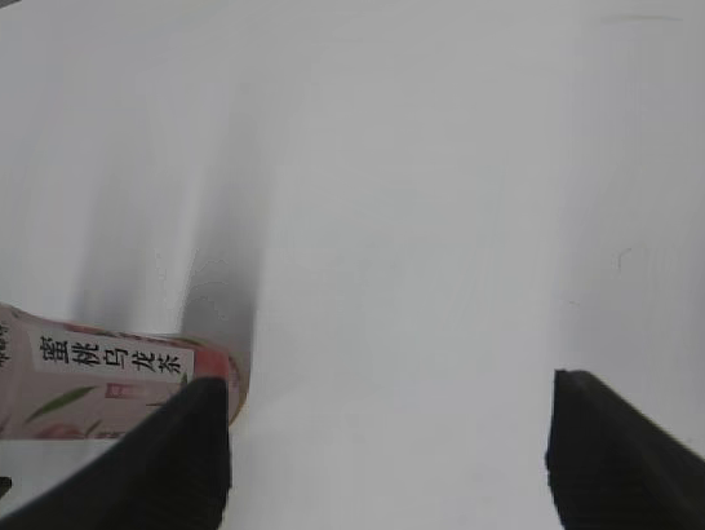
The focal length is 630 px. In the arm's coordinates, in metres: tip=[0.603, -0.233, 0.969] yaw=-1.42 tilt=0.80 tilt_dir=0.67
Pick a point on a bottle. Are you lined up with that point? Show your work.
Bottle: pixel (60, 380)
Spot straight below the gripper: (575, 434)
Error right in the image ≈ -0.208 m
Error up in the image ≈ 0.027 m
Image right, in the arm's axes = (cos(yaw), sin(yaw)) = (cos(-1.42), sin(-1.42)) = (0.150, -0.989)
Image up, in the arm's axes = (-sin(yaw), cos(yaw)) = (0.989, 0.150)
Move = error right × image right + error up × image up = -0.208 × (0.150, -0.989) + 0.027 × (0.989, 0.150) = (-0.004, 0.210) m
New position = tip + move = (0.603, -0.233) + (-0.004, 0.210) = (0.599, -0.023) m
Length of the move = √((-0.004)² + 0.210²) = 0.210 m
Lined up (within 0.02 m)? 0.210 ≥ 0.02, so no
